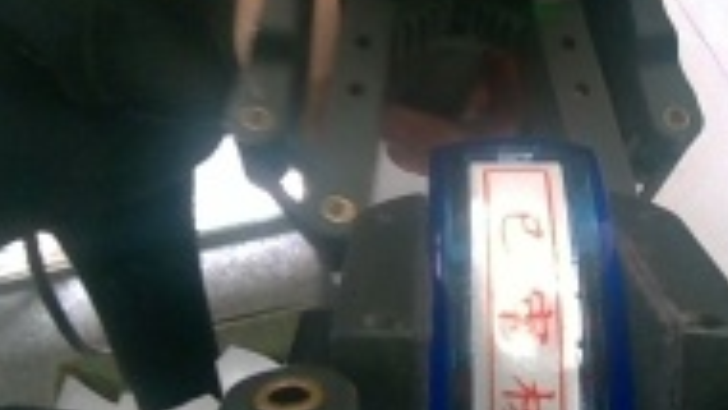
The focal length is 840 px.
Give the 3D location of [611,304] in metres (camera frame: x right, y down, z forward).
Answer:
(0.024, 0.010, 0.078)

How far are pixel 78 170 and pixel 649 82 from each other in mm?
226

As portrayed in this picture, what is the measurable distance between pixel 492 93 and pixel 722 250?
178 millimetres

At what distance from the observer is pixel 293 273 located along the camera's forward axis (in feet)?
4.47

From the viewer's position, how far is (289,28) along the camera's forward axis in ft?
0.51

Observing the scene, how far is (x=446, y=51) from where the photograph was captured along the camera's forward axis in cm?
17.6

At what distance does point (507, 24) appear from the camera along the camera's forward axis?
16.6 cm

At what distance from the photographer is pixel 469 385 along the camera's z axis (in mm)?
76

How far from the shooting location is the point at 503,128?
19.3cm

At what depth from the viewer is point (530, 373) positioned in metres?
0.08

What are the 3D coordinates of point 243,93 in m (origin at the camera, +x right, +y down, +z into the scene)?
(-0.021, -0.020, 0.153)

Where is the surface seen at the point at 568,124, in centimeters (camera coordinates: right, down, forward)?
(3.8, -1.5, 15.2)

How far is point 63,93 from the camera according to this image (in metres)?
0.30

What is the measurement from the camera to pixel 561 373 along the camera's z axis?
75 mm

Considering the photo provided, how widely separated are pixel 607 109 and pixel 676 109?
0.01m

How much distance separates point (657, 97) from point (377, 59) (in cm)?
5.3
